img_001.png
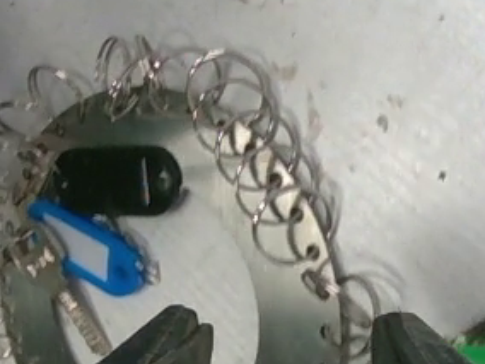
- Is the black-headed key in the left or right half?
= left
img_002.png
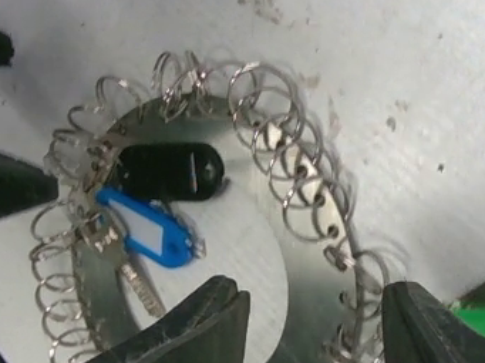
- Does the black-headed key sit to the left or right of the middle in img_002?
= left
